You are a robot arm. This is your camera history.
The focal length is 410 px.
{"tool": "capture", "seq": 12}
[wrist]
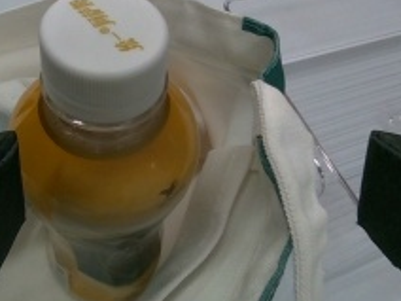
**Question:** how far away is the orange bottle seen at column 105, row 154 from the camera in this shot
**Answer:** 4.1 inches.

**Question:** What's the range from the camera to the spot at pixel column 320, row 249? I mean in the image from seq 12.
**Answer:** 5.7 inches.

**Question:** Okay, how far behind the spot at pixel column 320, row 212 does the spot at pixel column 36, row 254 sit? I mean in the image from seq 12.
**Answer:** 2.6 inches.

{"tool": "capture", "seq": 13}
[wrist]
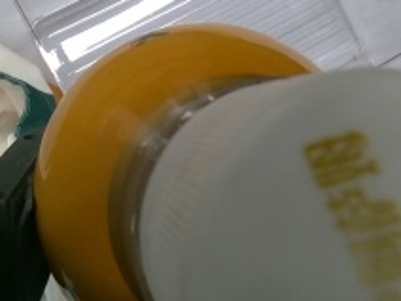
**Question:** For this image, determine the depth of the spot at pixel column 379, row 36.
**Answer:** 15.0 inches.

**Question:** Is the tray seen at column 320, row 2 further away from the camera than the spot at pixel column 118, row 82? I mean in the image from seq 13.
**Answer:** Yep.

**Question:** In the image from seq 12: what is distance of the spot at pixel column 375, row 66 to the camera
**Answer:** 13.5 inches.

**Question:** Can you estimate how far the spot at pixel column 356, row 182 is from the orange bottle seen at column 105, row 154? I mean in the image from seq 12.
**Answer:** 8.6 inches.

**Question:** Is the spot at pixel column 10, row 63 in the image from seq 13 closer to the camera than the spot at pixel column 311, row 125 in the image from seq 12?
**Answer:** Yep.

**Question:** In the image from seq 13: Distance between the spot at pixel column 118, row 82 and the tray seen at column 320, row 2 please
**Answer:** 12.8 inches.

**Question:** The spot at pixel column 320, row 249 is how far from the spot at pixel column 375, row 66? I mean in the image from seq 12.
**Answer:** 9.6 inches.

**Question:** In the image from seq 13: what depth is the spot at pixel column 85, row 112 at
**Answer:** 3.2 inches.

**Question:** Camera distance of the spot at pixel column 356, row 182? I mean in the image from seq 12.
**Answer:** 11.2 inches.

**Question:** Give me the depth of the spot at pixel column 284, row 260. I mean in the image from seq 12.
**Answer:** 5.5 inches.

